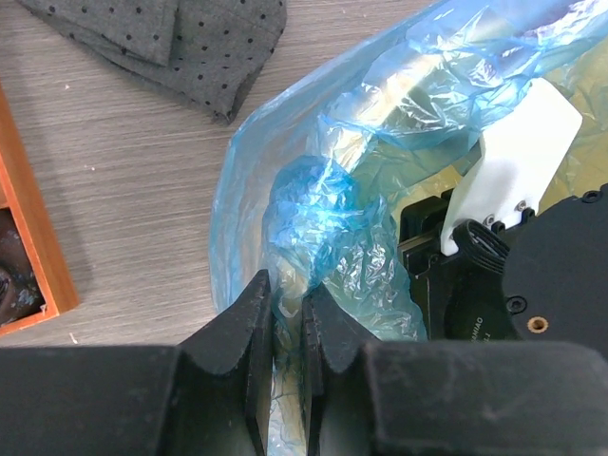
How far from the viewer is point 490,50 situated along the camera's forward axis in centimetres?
13.7

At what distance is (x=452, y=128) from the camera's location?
14.8cm

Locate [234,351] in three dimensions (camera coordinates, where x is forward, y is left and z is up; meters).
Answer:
(0.076, 0.013, -0.023)

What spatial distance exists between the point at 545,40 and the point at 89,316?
0.361 metres

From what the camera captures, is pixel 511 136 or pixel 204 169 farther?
pixel 204 169

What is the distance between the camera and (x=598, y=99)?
205mm

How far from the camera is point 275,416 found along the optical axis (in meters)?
0.130

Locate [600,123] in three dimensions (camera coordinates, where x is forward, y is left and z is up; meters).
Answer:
(0.212, -0.152, 0.054)

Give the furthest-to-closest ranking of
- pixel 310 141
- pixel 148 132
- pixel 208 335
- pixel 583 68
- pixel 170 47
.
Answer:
1. pixel 148 132
2. pixel 170 47
3. pixel 583 68
4. pixel 310 141
5. pixel 208 335

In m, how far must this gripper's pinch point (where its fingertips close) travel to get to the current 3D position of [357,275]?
0.029

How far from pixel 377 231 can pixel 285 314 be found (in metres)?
0.055

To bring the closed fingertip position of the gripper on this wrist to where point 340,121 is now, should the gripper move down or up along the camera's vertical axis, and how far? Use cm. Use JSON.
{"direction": "up", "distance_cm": 5.2}

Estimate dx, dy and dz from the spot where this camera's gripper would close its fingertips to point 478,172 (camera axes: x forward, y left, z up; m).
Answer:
(0.021, -0.078, 0.042)

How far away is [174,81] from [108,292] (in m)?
0.185

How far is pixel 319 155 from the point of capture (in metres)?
0.127

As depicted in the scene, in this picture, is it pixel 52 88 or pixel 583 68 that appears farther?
pixel 52 88

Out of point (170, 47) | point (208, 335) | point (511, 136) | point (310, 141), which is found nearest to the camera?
point (208, 335)

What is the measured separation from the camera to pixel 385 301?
172 millimetres

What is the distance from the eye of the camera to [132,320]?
1.147 ft

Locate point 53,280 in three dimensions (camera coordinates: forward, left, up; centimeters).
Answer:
(30.4, 19.0, -4.0)

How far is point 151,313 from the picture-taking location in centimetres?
35.3

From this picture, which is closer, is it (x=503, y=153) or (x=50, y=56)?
(x=503, y=153)

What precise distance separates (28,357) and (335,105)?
11.6 cm

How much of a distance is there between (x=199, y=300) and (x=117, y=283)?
0.071 meters

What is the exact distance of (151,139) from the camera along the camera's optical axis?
356 mm

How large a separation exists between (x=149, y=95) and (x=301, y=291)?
30.2 centimetres

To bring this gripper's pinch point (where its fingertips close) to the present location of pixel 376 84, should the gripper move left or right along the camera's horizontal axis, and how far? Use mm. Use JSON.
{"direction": "right", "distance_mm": 29}
